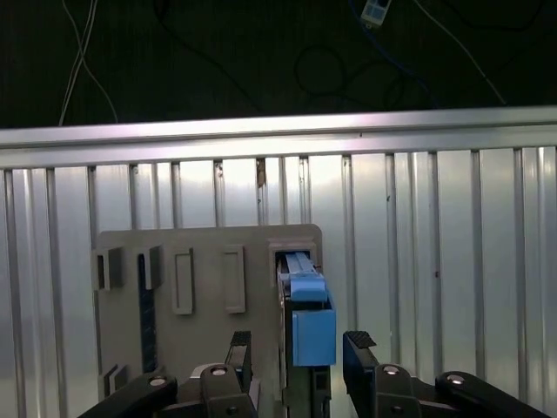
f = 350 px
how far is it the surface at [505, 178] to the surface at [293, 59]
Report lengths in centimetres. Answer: 96.6
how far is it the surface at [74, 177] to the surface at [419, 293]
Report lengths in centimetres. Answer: 34.2
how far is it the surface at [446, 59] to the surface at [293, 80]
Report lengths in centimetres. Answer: 51.3
